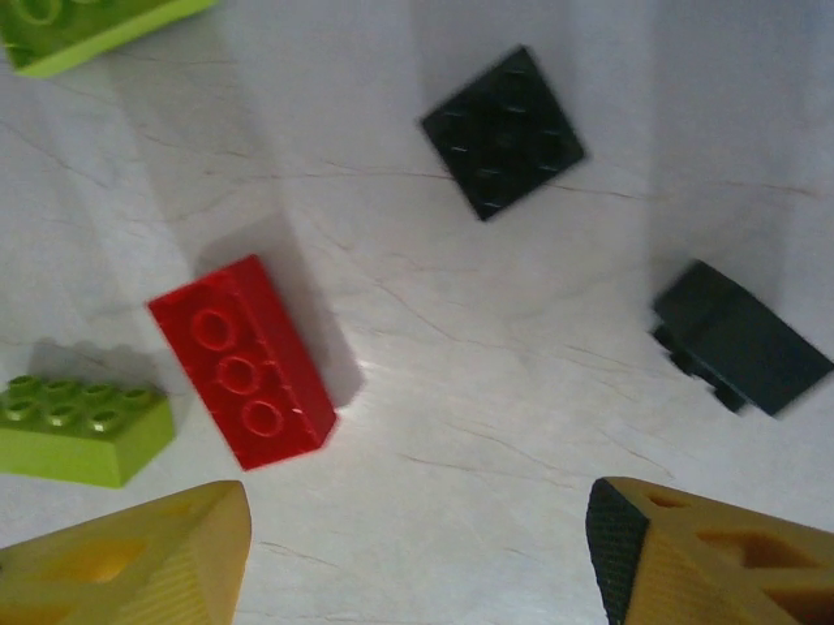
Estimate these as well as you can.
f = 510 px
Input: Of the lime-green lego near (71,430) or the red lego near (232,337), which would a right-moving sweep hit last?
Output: the red lego
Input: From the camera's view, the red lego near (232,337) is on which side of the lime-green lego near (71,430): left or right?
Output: right
